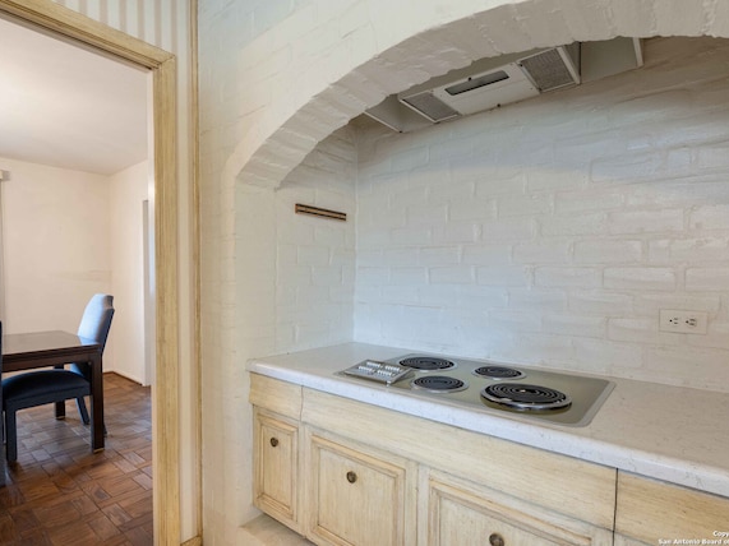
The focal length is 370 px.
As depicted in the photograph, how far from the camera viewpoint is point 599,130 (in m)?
1.42

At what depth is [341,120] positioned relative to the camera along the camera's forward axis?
1.40m

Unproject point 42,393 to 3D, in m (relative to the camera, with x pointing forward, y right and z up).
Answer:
(2.55, -2.24, -0.84)

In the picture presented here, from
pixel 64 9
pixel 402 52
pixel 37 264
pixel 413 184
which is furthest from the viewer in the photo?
pixel 37 264

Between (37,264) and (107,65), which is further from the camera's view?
(37,264)

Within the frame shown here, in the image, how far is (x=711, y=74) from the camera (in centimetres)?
123

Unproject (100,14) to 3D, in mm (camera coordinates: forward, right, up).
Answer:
(1395, -1004, 982)

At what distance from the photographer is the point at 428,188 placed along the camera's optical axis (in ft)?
6.09

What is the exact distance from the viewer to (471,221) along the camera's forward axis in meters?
1.71

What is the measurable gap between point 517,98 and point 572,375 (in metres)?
1.13

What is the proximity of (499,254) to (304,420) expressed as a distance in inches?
42.0

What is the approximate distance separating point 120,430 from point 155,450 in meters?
1.87

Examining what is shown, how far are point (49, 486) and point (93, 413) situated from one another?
502mm

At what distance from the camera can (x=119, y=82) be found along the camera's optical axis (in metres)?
2.36

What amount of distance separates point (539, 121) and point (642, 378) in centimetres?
106

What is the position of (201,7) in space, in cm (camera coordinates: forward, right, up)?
(169, -75, 122)

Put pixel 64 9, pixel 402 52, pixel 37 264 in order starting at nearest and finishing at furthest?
pixel 402 52, pixel 64 9, pixel 37 264

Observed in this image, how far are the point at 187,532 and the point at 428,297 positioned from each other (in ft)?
5.04

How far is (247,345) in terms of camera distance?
1.60m

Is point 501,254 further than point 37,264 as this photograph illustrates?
No

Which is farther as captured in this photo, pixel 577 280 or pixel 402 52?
pixel 577 280

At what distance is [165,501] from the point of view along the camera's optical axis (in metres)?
1.58

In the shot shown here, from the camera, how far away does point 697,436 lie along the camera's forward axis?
0.87 meters
